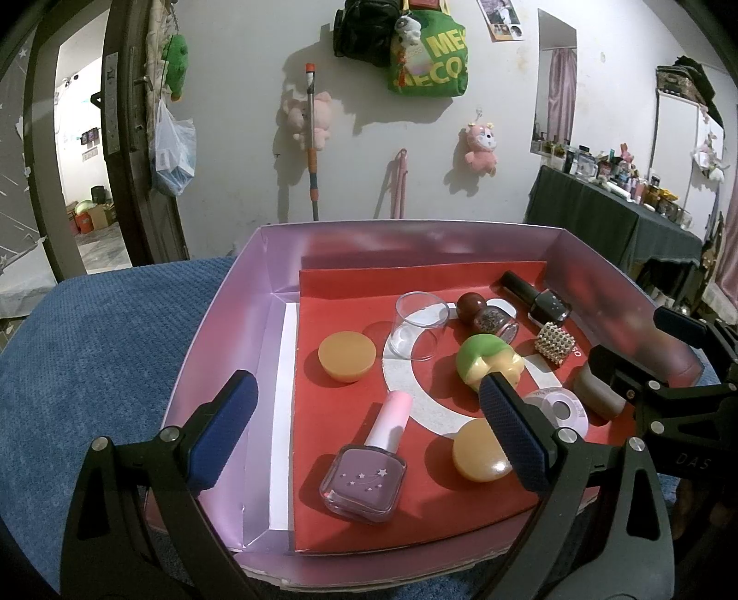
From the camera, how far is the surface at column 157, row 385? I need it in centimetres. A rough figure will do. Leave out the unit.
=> 16
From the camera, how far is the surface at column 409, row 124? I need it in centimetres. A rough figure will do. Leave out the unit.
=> 106
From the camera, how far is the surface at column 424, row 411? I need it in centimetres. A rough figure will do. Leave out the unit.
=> 16
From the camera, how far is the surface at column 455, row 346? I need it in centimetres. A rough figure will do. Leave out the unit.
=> 21
